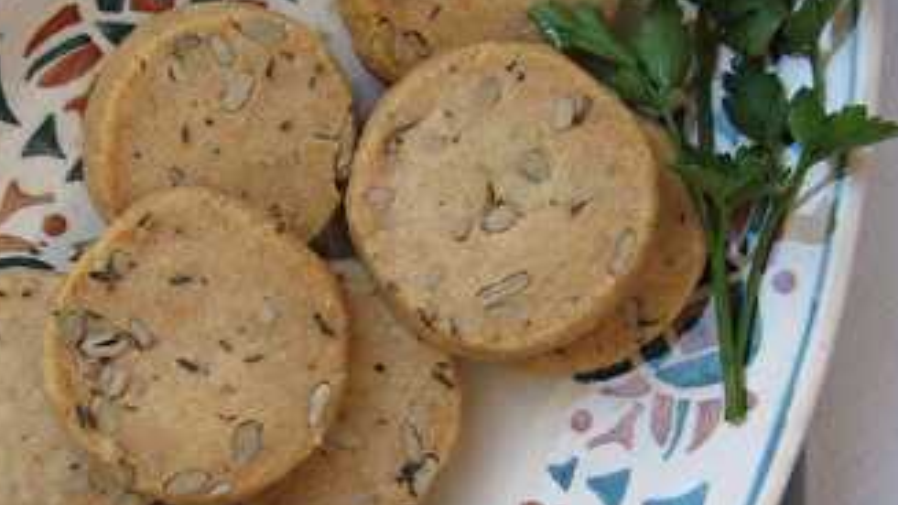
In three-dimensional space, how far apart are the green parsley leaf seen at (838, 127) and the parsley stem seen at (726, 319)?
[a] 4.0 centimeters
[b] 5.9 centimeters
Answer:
a
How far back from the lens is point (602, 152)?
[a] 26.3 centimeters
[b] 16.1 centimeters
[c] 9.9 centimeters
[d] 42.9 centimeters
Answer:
d
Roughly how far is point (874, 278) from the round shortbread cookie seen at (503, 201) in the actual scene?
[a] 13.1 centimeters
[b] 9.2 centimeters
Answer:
b
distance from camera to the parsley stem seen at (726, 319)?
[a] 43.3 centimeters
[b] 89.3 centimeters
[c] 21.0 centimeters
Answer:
a
